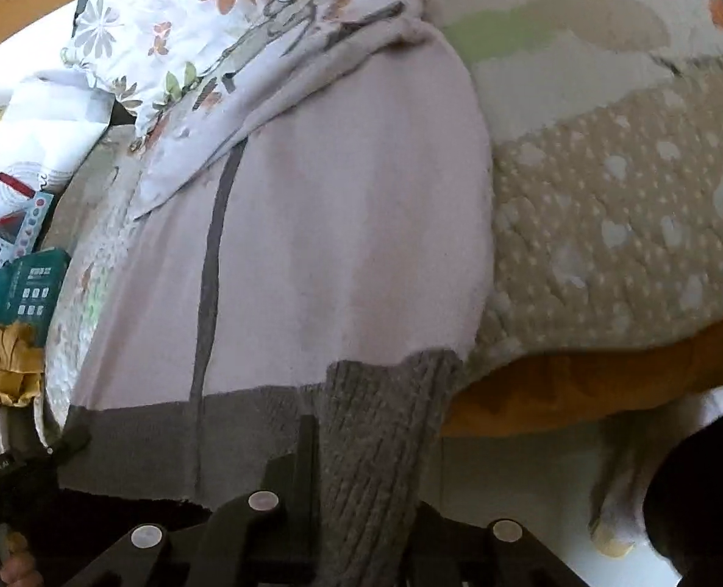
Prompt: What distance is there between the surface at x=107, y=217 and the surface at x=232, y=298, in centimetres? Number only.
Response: 54.5

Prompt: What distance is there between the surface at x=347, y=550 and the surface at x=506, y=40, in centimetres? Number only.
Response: 28.9

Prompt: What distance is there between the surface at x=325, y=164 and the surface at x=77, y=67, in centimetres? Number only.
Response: 89.2

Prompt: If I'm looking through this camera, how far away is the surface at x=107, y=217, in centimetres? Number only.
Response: 57.8

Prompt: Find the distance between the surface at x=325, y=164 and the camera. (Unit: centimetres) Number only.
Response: 23.3

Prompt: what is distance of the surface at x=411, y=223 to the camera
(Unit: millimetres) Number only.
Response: 172

